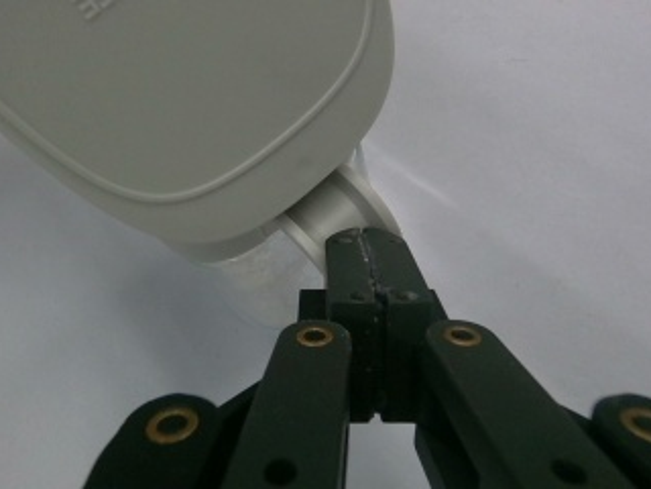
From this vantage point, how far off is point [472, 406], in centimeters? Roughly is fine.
6 centimeters
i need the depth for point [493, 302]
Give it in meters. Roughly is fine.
0.17 meters
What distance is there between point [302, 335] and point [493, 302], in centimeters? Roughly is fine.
12 centimeters
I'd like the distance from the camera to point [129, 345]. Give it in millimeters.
206 millimeters
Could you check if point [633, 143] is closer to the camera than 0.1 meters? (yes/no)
no
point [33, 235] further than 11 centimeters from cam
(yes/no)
yes
